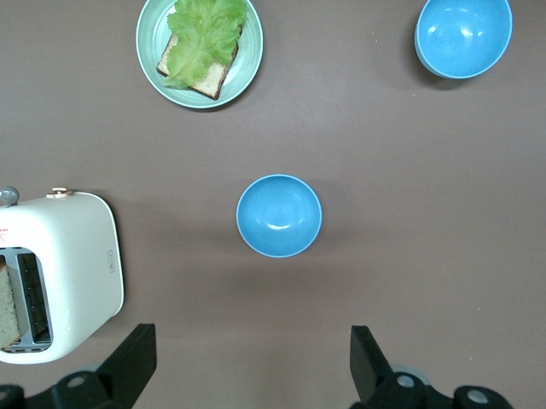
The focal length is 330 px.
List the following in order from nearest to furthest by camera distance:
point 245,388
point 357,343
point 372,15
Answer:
point 357,343
point 372,15
point 245,388

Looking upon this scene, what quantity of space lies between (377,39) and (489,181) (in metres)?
0.30

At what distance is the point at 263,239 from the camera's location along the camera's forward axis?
0.55 meters

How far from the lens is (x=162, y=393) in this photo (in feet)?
2.09

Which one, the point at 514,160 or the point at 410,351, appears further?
the point at 410,351

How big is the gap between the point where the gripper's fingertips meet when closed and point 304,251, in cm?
42.2

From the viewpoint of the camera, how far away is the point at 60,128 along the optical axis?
562mm

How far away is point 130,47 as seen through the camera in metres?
0.54

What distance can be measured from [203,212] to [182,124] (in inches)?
6.01

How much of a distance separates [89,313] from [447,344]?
0.61 meters

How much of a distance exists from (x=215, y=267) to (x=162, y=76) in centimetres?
33.3

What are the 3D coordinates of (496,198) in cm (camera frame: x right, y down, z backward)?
(37.5, -1.7, -55.6)

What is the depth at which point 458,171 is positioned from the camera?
55.1 cm

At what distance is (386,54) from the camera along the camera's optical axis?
0.53m

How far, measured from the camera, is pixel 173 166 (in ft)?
1.86

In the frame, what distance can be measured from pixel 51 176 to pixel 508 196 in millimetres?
788

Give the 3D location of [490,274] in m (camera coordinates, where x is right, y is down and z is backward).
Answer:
(0.377, 0.117, -0.577)

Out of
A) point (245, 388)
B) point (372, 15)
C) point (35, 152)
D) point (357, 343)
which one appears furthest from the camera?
point (245, 388)

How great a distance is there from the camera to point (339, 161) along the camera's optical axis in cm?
55.6

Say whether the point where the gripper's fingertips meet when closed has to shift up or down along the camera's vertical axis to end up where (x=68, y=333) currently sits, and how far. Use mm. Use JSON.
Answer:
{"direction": "down", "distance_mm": 110}

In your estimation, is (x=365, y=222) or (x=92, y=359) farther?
(x=92, y=359)

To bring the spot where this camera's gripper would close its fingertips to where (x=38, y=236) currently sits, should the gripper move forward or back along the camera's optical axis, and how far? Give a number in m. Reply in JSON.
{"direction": "forward", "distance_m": 0.251}

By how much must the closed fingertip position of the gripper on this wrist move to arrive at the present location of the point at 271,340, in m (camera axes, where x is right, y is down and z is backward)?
(0.003, 0.183, -0.446)

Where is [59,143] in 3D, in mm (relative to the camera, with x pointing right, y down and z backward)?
(-374, -112, -566)

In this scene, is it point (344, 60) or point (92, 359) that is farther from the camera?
point (92, 359)

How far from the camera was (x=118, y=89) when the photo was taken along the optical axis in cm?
54.8

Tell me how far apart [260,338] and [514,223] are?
49.0 centimetres
